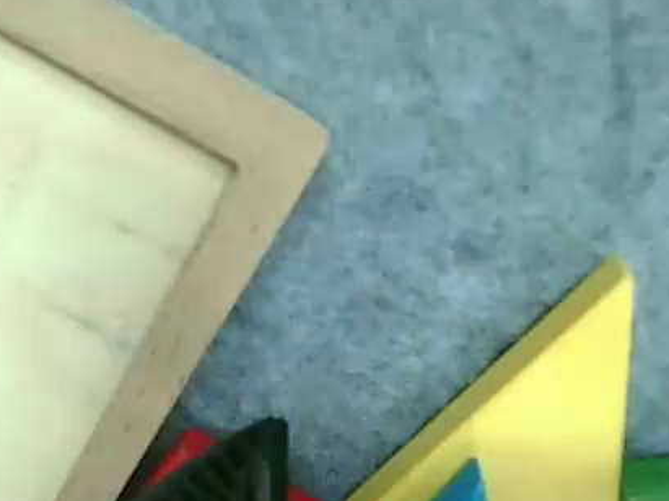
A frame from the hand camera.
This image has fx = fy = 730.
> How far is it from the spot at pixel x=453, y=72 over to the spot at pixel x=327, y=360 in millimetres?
Approximately 52 mm
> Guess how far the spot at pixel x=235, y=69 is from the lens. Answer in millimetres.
Approximately 110 mm
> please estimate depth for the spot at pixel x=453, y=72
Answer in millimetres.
Approximately 109 mm
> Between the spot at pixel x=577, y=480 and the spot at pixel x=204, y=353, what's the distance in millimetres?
Approximately 68 mm
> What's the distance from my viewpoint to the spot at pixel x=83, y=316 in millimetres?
Approximately 123 mm
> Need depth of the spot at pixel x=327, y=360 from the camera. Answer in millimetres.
Approximately 127 mm
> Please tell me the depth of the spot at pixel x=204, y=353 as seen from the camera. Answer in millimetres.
Approximately 128 mm
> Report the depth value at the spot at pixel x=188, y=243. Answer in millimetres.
Approximately 117 mm
